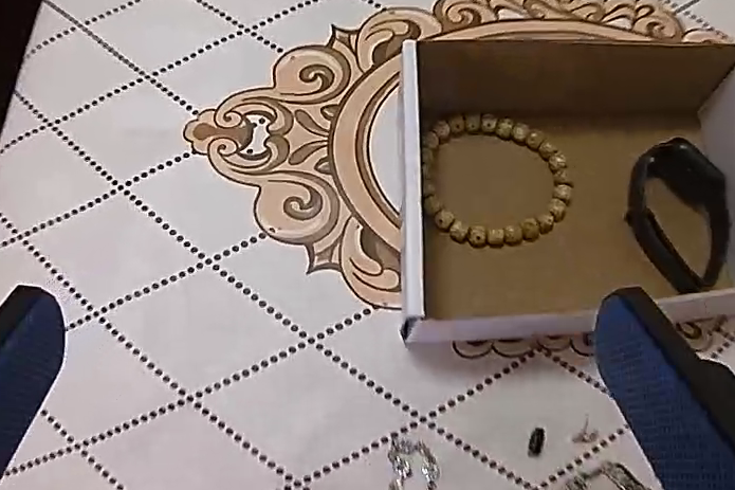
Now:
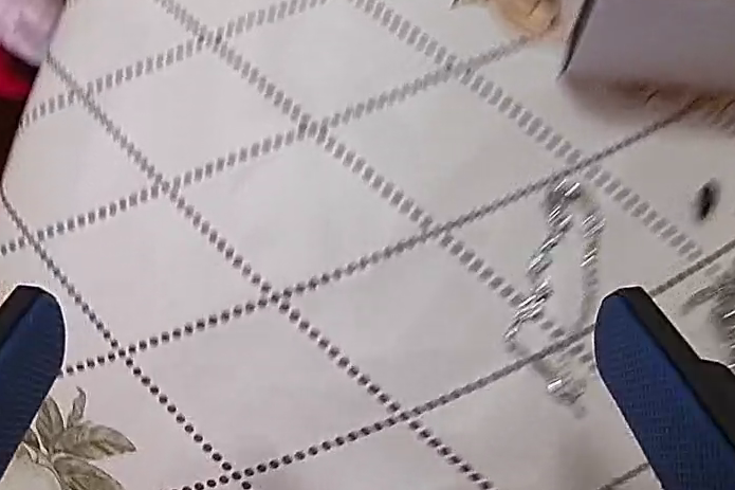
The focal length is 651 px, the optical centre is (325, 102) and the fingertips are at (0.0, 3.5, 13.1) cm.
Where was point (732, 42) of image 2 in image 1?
[561, 319]
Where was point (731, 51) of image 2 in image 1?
[562, 320]
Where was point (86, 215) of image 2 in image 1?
[18, 466]
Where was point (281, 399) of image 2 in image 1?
out of view
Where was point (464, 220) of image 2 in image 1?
[321, 473]
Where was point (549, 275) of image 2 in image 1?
out of view
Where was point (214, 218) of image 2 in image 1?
[118, 473]
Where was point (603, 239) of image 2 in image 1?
[441, 481]
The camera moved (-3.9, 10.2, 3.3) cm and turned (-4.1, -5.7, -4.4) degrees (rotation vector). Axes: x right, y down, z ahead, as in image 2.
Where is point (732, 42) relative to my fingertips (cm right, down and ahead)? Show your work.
In image 1: (561, 319)
Lens distortion: too large to triangulate
Depth ~ 20.5 cm
Right of the camera ~ 15.0 cm
Down from the camera ~ -2.2 cm
From the fingertips = (right, down, depth) - fingertips = (15.0, -2.2, 20.5) - (0.0, 3.5, 13.1) = (15.0, -5.7, 7.4) cm
Between the fingers? no
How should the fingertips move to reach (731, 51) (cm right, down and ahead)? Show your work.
In image 1: (562, 320)
Lens distortion: too large to triangulate
Depth ~ 21.1 cm
Right of the camera ~ 15.3 cm
Down from the camera ~ -1.9 cm
From the fingertips = (right, down, depth) - fingertips = (15.3, -1.9, 21.1) - (0.0, 3.5, 13.1) = (15.3, -5.4, 8.0) cm
Between the fingers? no
